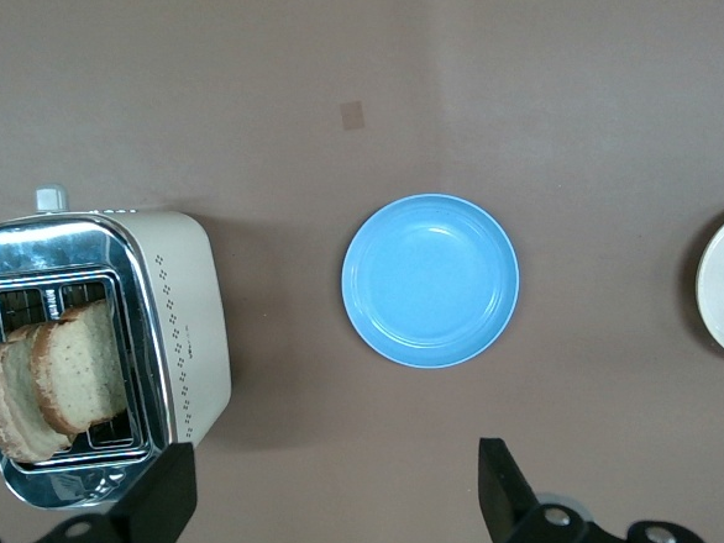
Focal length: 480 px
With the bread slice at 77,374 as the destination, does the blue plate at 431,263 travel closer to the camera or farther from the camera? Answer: Closer
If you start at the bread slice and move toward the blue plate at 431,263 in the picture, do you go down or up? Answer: Up
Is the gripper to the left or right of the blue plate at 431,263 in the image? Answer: Left
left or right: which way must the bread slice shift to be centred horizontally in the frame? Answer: Right
